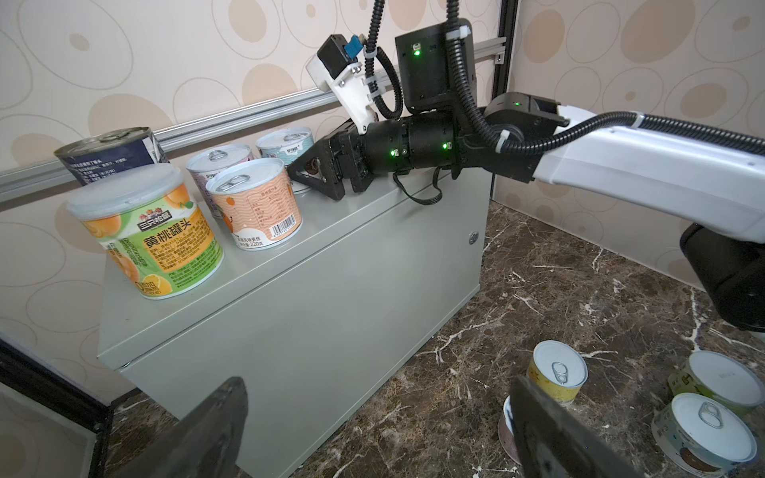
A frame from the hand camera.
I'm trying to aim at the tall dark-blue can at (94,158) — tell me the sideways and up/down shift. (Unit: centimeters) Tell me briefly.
Go 24.4 centimetres to the left and 4.2 centimetres up.

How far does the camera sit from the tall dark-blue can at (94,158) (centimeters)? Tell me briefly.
The camera is 23.1 centimetres from the tall dark-blue can at (94,158).

